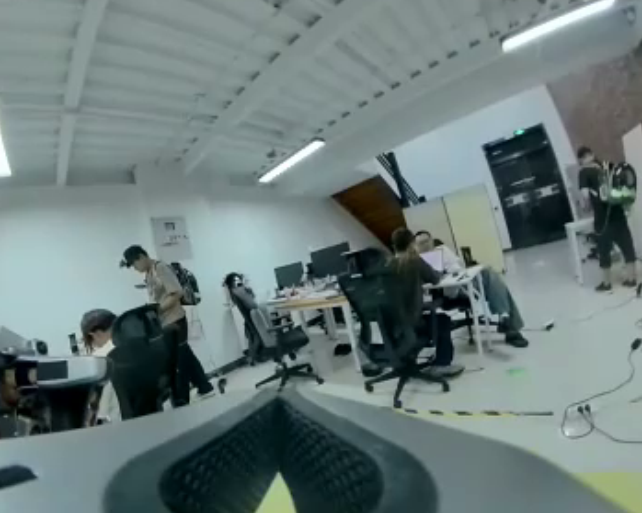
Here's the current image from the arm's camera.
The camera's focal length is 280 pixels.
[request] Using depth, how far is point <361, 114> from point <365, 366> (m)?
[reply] About 3.012 meters.
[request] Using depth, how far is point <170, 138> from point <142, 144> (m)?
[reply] About 0.333 meters.
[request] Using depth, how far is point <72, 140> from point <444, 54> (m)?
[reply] About 4.042 meters.
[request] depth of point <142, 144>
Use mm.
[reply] About 2663 millimeters from the camera.
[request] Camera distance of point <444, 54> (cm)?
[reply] The camera is 256.7 centimeters from point <444, 54>.
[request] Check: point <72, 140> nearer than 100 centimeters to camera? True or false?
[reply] False
